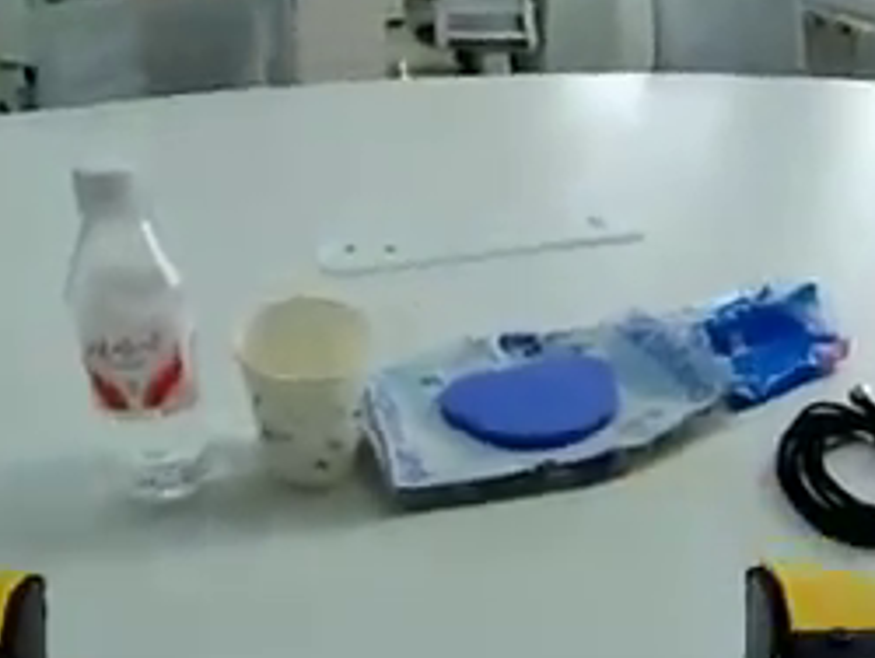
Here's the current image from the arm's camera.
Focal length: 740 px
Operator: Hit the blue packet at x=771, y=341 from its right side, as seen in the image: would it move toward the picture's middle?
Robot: yes
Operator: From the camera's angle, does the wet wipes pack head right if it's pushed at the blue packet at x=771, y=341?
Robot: yes
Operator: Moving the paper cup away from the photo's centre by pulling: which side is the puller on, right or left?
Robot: left
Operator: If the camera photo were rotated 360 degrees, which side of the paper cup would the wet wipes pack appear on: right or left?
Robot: right
